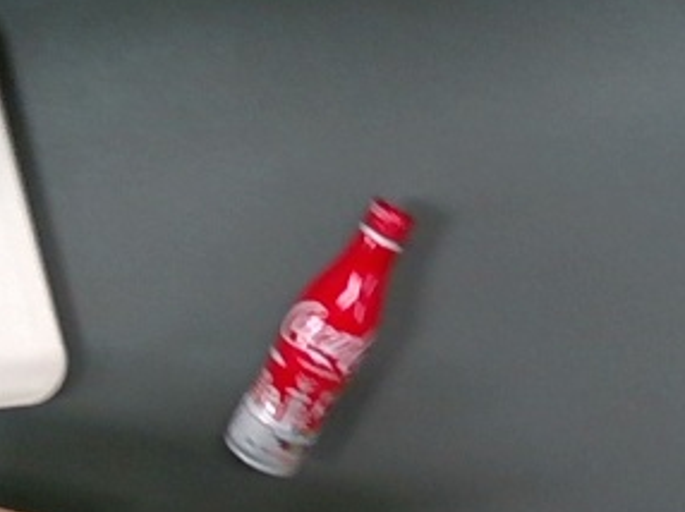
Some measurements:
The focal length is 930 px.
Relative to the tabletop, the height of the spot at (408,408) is 0.0 inches.
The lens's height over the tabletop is 22.6 inches.
